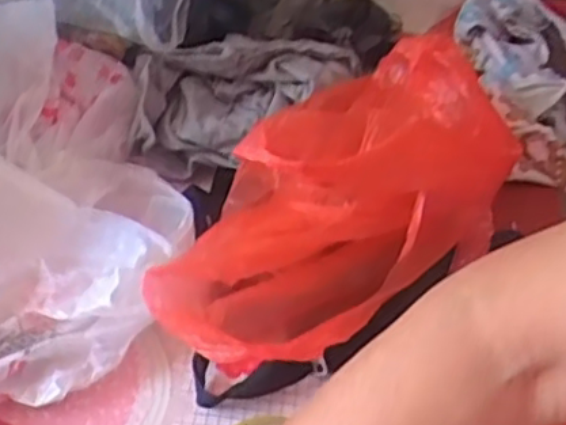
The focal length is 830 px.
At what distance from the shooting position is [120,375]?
0.723 meters

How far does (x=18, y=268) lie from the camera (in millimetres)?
734

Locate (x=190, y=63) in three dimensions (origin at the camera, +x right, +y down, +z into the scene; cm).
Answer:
(-10.1, -16.4, 90.7)

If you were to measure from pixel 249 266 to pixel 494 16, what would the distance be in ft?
1.883

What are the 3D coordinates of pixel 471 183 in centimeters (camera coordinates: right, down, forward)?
(17.3, -2.6, 77.8)

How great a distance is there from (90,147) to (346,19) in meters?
0.437

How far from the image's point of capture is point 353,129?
0.742 meters

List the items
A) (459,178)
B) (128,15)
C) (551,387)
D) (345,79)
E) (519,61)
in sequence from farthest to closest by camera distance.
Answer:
(519,61) → (345,79) → (128,15) → (459,178) → (551,387)

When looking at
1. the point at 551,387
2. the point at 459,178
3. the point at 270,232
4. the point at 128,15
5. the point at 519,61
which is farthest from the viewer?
the point at 519,61

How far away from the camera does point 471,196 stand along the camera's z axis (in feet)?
2.571

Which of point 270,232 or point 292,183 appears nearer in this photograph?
point 270,232

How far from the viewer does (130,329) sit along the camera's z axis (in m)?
0.716

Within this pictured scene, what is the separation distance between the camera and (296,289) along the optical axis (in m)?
0.710

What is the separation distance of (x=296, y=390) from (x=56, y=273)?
0.232 metres

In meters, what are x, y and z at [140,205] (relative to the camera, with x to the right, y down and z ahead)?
(-0.145, -0.007, 0.841)

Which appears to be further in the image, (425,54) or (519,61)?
(519,61)

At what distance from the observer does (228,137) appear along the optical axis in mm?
877

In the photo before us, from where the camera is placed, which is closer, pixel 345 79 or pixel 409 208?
pixel 409 208

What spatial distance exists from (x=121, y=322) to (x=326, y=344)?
0.183 m

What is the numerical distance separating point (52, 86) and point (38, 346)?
307mm

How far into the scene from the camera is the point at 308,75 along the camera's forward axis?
2.973 feet

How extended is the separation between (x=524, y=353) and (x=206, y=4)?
87.2 centimetres

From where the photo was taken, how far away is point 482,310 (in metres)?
0.359
